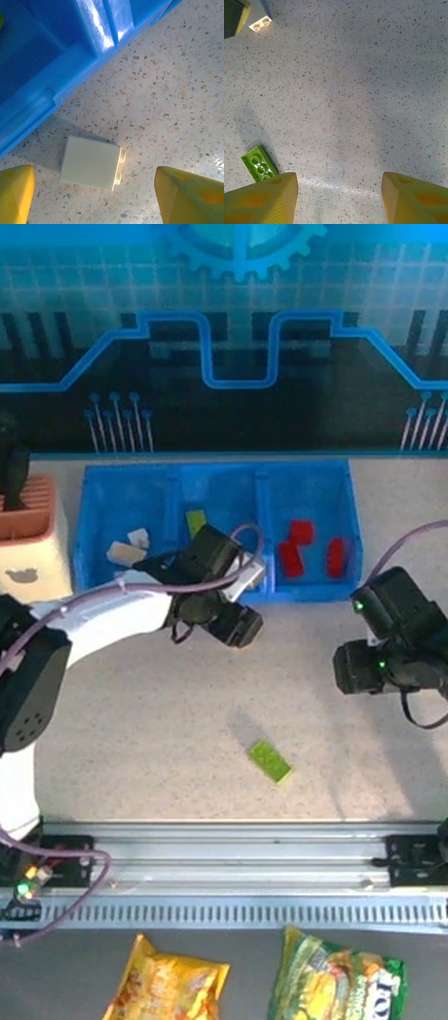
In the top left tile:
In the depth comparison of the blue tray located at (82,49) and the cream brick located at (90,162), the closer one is the blue tray.
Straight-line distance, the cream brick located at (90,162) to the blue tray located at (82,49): 0.08 meters.
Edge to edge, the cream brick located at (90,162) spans 0.04 meters.
